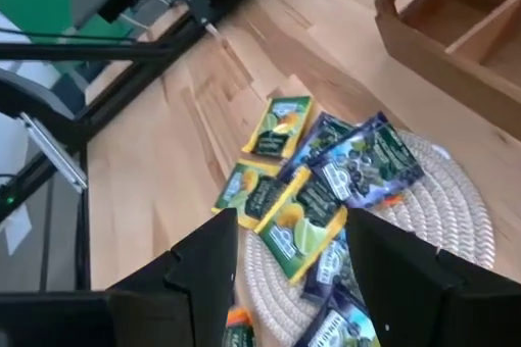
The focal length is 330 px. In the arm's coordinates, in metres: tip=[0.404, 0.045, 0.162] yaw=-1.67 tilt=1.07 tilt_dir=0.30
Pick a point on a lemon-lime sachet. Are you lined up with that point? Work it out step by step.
Lemon-lime sachet: pixel (304, 219)
Where the gripper would land if it went straight down: (423, 303)
Gap right in the picture ≈ -0.072 m
Gap up in the picture ≈ 0.069 m
Picture right, in the arm's axes = (cos(yaw), sin(yaw)) = (cos(-1.67), sin(-1.67)) = (-0.099, -0.995)
Picture up, in the arm's axes = (-sin(yaw), cos(yaw)) = (0.995, -0.099)
Move = gap right × picture right + gap up × picture up = -0.072 × (-0.099, -0.995) + 0.069 × (0.995, -0.099) = (0.076, 0.065) m
Goal = tip + move = (0.404, 0.045) + (0.076, 0.065) = (0.480, 0.110) m
Distance to move = √(0.076² + 0.065²) = 0.100 m
Lined up (within 0.02 m)? 0.100 ≥ 0.02, so no
